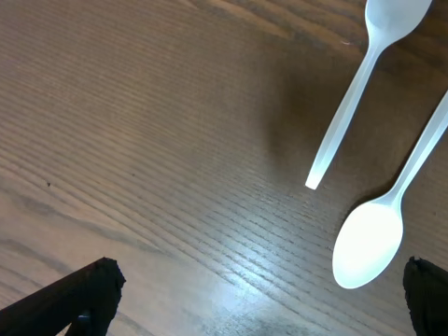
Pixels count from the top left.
Distance the end effector must still advance to come level with the white handle at pixel 344,113? I need it in millimeters. Digits only.
131
up or down in the cam view to aim at the white handle at pixel 344,113
up
How much lateral travel brings the tool tip in line with the white handle at pixel 344,113? I need it in millimeters.
right: 59
